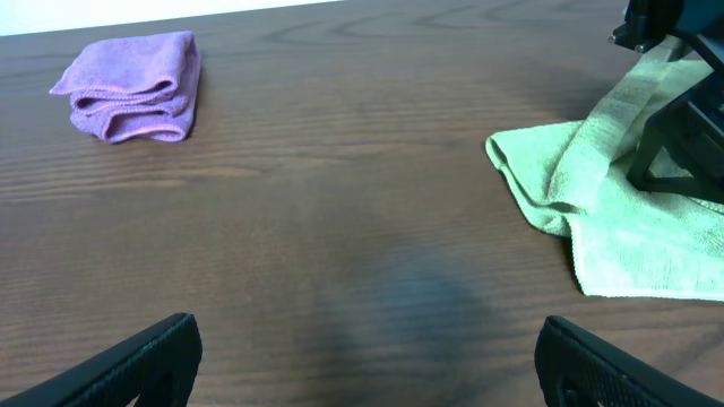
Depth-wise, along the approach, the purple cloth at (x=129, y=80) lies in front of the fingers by 27.7 cm.
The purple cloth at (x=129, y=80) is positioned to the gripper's left.
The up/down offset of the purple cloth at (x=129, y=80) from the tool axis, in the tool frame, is 2.7 cm up.
